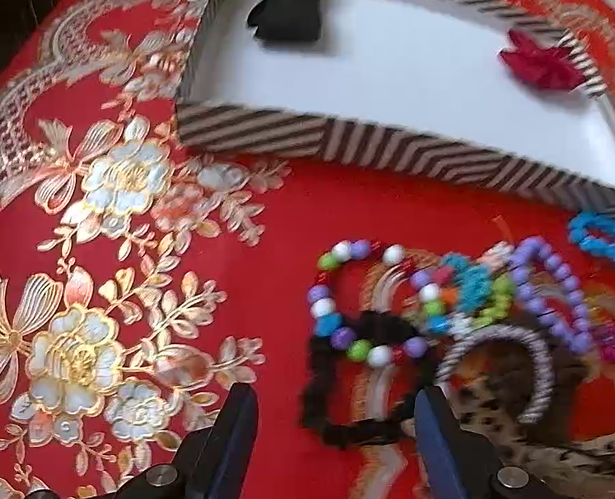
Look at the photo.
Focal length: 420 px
distance camera the point at [40, 44]
Roughly is fine. Use a full sentence.
Looking through the camera, the point at [40, 44] is about 27 cm away.
how far away is the point at [332, 267] from the camera in this shot
Roughly is fine. Use a full sentence.
Along the camera's viewing axis, the point at [332, 267] is 20 cm out.
What's the depth of the point at [178, 224] in this frame? Roughly is fine. Use a full sentence.
The point at [178, 224] sits 21 cm from the camera.
I need to know which is nearer the camera, the point at [511, 84] or the point at [509, 272]. Use a full sentence.
Between the point at [511, 84] and the point at [509, 272], the one that comes first in depth is the point at [509, 272].
